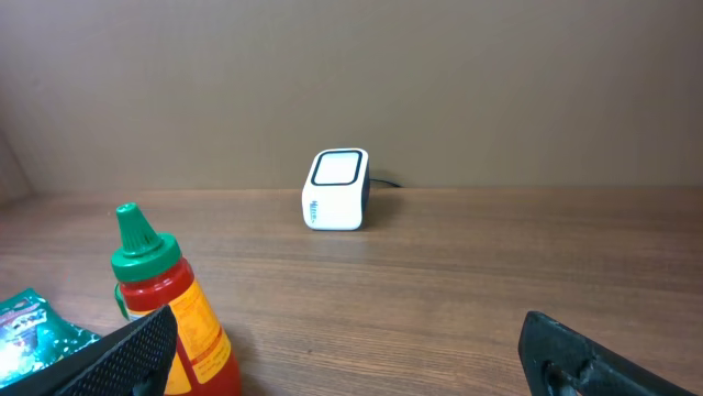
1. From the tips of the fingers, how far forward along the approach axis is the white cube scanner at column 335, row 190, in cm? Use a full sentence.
Counting only the direction the gripper points, the white cube scanner at column 335, row 190 is ahead of the jaw tips by 39.6 cm.
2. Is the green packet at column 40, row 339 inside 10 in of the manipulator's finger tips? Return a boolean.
False
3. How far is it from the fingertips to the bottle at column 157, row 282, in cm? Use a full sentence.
Right now, the bottle at column 157, row 282 is 17.3 cm from the gripper tips.
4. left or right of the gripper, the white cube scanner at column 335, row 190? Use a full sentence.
For alignment with the white cube scanner at column 335, row 190, the direction of travel is left.
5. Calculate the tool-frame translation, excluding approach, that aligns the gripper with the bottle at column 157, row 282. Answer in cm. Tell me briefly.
Go 11.9 cm left and 6.8 cm down.
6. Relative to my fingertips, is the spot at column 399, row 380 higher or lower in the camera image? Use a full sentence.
In the camera image, the spot at column 399, row 380 appears lower than the fingertips.
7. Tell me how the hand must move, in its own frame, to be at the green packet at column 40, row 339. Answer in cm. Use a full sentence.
The gripper should go 31.0 cm left, 20.6 cm down and 18.9 cm forward.
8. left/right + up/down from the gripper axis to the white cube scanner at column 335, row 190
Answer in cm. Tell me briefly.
It's 2.1 cm left and 13.3 cm down.
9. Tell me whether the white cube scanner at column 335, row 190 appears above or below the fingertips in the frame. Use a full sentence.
In the frame, the white cube scanner at column 335, row 190 is above the fingertips.
